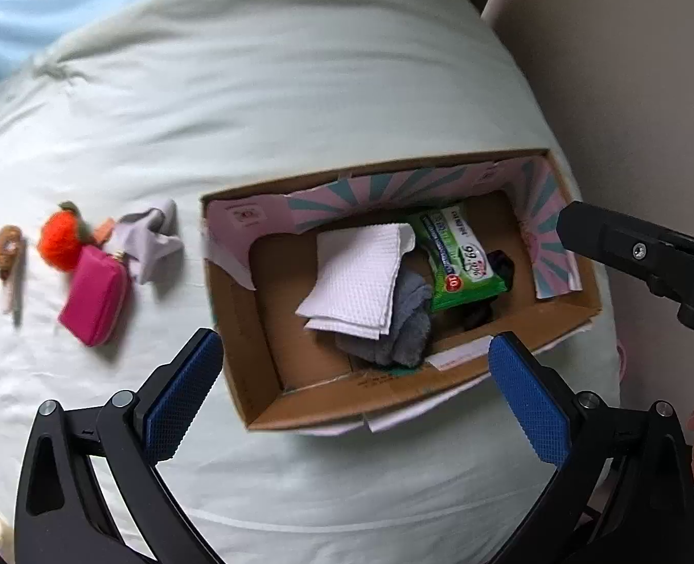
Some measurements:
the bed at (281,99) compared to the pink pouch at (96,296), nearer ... pink pouch
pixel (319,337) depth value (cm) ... 29.9
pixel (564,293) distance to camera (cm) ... 26.5
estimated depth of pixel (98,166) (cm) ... 30.0
